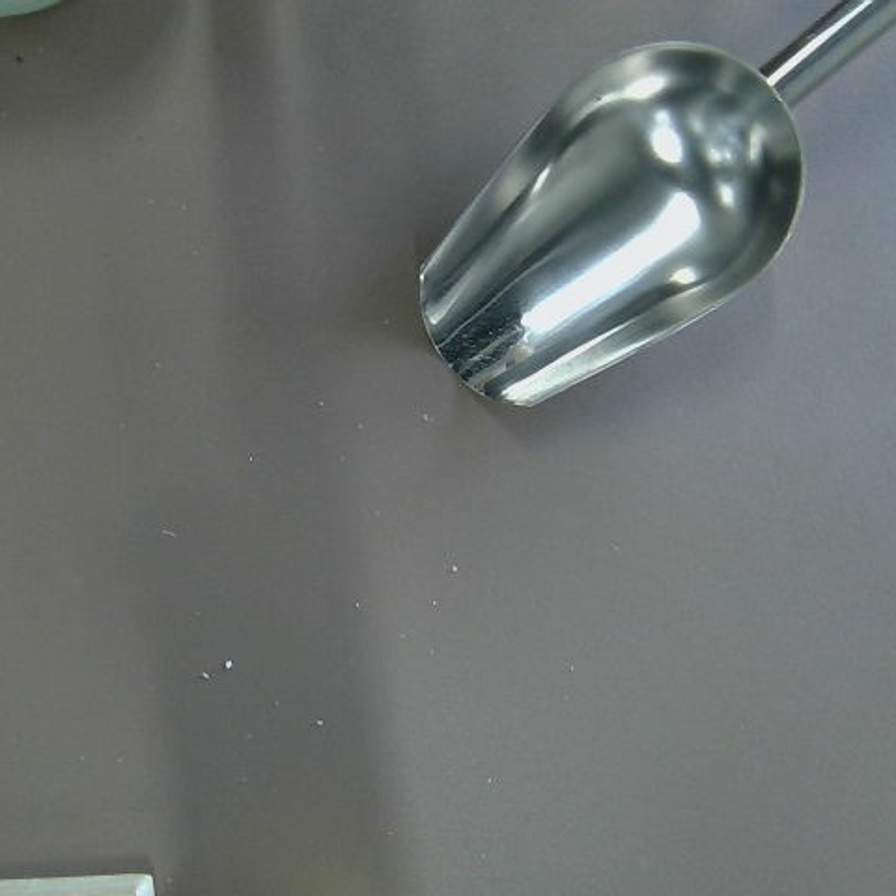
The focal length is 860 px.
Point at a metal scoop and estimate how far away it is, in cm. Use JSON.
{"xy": [611, 224], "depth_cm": 32.1}
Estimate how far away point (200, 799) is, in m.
0.360
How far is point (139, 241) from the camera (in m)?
0.367
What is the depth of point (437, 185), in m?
0.356
